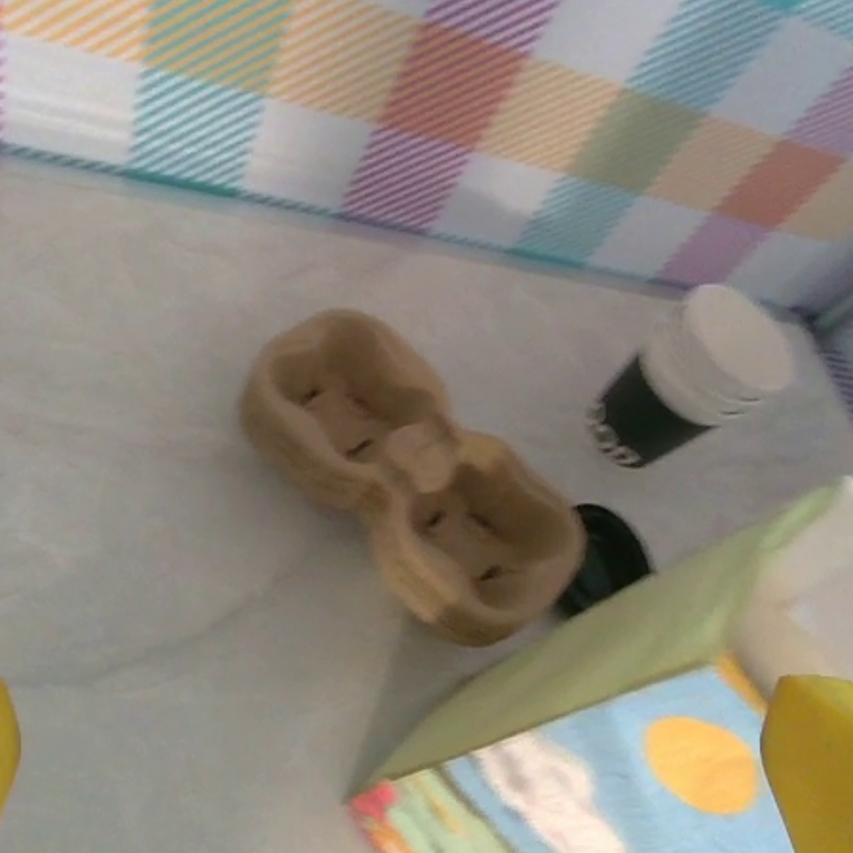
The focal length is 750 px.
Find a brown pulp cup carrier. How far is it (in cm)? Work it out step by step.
Location: (477, 542)
Endpoints: (271, 341), (544, 611)
Size in the image = √((544 − 271)² + (611 − 341)²) = 384 px
Actual size ≈ 21.2 cm
Depth = focal length × actual size ÷ size in the image = 750 × 21.2 ÷ 384 = 41.4 cm
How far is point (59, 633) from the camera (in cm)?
37.8
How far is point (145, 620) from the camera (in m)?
0.398
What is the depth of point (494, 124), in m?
0.593
